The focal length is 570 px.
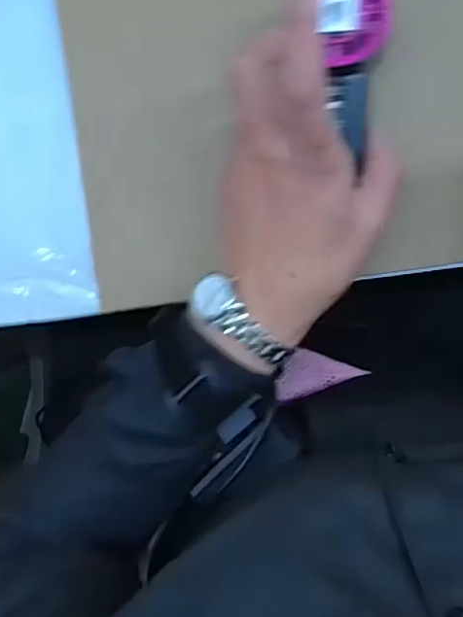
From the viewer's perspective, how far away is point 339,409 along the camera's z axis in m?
0.358

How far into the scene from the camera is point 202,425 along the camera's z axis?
32.4 centimetres

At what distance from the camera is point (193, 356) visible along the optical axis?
1.045 feet

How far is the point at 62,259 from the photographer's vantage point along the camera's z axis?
0.390 m

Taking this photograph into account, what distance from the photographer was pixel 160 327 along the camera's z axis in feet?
1.101

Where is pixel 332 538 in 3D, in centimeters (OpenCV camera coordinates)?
(3.7, 8.3, 22.5)

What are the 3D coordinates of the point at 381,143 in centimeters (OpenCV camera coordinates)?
(8.7, -9.7, 32.3)

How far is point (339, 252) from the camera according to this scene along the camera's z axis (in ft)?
0.969

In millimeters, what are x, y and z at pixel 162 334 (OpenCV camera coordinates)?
(-39, 13, 334)

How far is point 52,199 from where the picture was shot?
38.2cm

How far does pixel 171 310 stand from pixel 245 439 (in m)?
0.082

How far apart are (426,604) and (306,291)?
0.471 ft

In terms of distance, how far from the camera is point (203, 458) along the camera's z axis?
0.330m

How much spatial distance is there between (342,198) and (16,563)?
254 millimetres

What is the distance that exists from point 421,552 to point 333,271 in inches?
5.16

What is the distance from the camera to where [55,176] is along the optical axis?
0.378m
